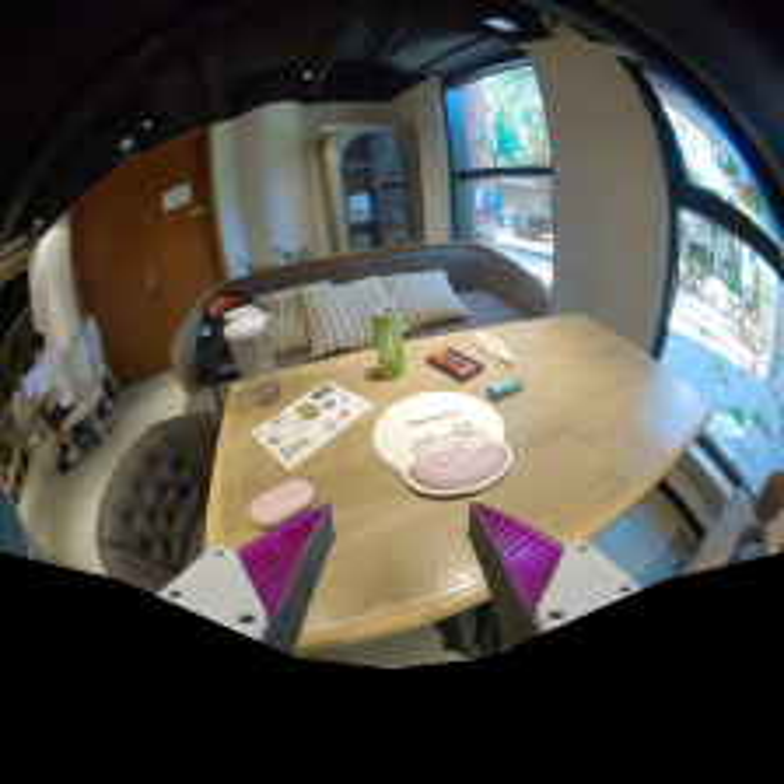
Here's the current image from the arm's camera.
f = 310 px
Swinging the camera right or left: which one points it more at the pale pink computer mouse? left
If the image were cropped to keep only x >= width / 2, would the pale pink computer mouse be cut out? yes
